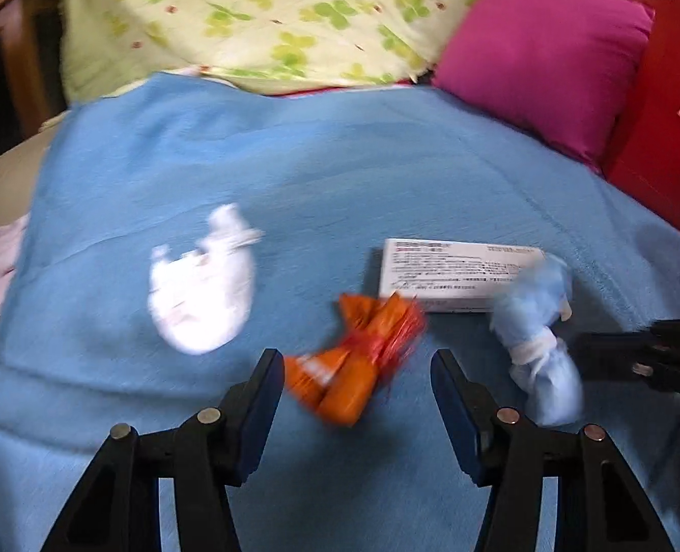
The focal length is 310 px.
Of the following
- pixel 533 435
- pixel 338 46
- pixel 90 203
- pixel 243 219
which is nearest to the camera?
pixel 533 435

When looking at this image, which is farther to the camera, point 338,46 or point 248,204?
point 338,46

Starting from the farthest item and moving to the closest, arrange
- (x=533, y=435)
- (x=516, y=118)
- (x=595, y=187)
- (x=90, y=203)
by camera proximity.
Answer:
(x=516, y=118)
(x=595, y=187)
(x=90, y=203)
(x=533, y=435)

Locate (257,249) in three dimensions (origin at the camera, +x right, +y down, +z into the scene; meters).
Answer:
(-0.056, -0.018, 0.207)

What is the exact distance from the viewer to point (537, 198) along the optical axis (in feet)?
0.83

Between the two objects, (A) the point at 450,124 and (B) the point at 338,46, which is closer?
(A) the point at 450,124

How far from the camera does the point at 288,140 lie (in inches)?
12.68

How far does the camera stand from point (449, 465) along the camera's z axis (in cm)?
11.7

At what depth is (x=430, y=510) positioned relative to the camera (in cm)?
10.4

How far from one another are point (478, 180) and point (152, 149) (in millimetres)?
360

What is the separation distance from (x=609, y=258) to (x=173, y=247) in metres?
0.36

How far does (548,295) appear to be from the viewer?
128 millimetres

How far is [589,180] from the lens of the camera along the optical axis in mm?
298

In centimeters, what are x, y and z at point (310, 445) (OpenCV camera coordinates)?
(-1.4, 7.7, 12.7)

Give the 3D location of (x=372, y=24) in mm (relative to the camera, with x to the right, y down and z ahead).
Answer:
(70, -596, 557)

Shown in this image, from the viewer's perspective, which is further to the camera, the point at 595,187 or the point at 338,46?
the point at 338,46

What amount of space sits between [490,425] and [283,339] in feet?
0.38

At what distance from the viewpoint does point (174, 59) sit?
46.5 cm

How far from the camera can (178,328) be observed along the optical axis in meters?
0.14

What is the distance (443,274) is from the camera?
162mm

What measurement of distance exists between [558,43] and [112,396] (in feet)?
1.99

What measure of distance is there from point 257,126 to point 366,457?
379 millimetres

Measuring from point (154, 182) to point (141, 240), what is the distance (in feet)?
0.32
